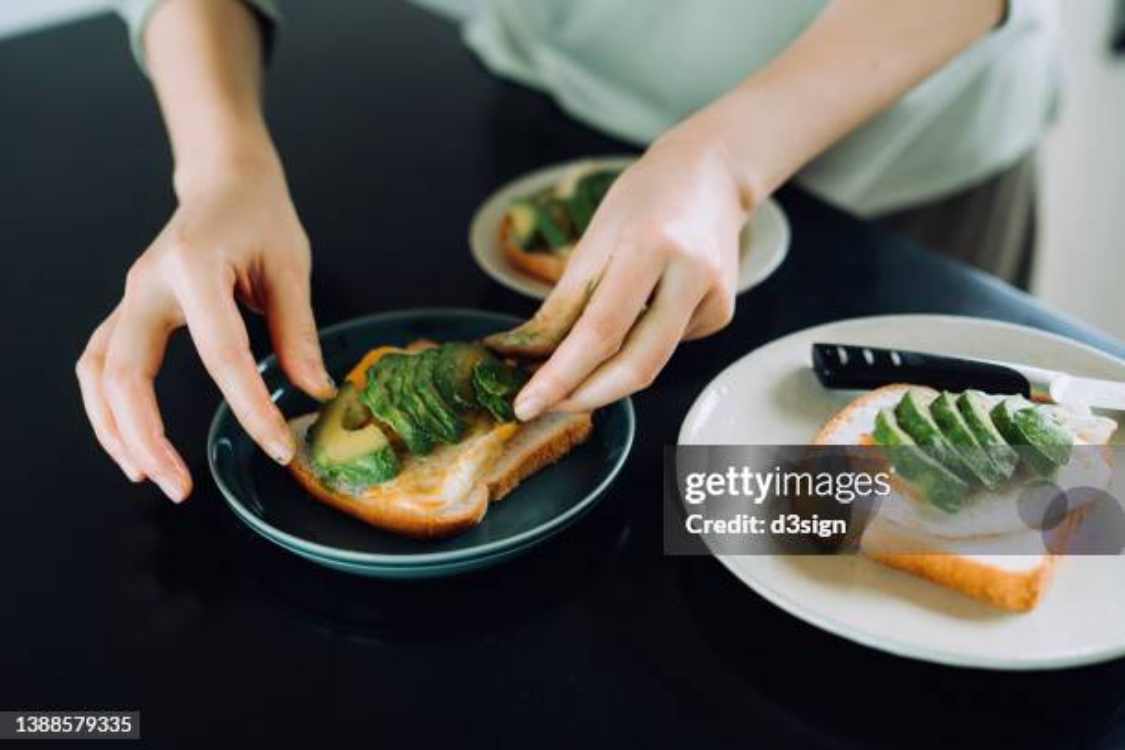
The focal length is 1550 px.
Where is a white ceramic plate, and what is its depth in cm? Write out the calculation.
Location: (495, 263)
Edges: (469, 227), (785, 241)
Apparent span = sqrt((785 - 469)**2 + (241 - 227)**2) = 316 px
Physical span ~ 15.7 cm
Distance from the camera = focal length * physical span / apparent span = 1550 * 15.7 / 316 = 77.0 cm
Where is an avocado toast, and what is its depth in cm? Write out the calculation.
Location: (425, 438)
Edges: (293, 460), (587, 416)
Apparent span = sqrt((587 - 293)**2 + (460 - 416)**2) = 297 px
Physical span ~ 11.9 cm
Distance from the camera = focal length * physical span / apparent span = 1550 * 11.9 / 297 = 62.1 cm
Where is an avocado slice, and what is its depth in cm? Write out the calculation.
Location: (920, 465)
Edges: (875, 416), (960, 508)
Apparent span = sqrt((960 - 875)**2 + (508 - 416)**2) = 125 px
Physical span ~ 4.7 cm
Distance from the camera = focal length * physical span / apparent span = 1550 * 4.7 / 125 = 58.3 cm
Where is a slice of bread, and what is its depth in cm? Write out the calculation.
Location: (447, 471)
Edges: (315, 497), (590, 431)
Apparent span = sqrt((590 - 315)**2 + (497 - 431)**2) = 283 px
Physical span ~ 11.2 cm
Distance from the camera = focal length * physical span / apparent span = 1550 * 11.2 / 283 = 61.3 cm
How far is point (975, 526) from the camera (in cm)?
57.6
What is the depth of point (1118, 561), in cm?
56.6
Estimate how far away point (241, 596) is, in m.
0.588
